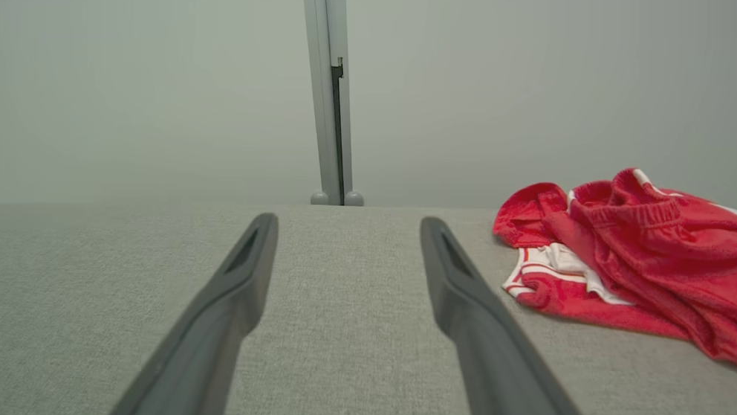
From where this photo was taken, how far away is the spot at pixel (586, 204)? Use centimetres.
35.2 cm
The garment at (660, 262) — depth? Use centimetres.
25.1 cm
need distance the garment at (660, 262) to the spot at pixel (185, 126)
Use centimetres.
75.6 cm
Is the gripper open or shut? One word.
Open
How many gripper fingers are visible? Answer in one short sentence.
There are two gripper fingers visible.
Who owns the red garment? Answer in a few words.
Can't tell from the photo.
